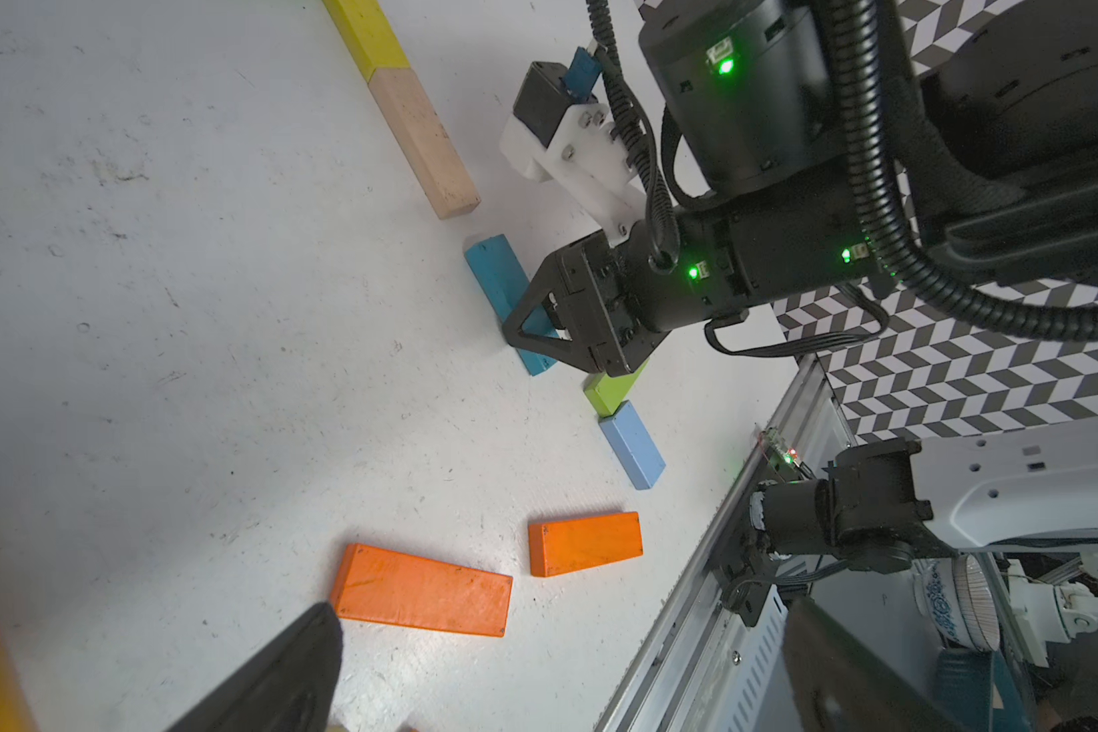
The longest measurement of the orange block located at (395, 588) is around 0.091 metres.
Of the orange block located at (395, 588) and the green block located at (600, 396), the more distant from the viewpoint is the green block.
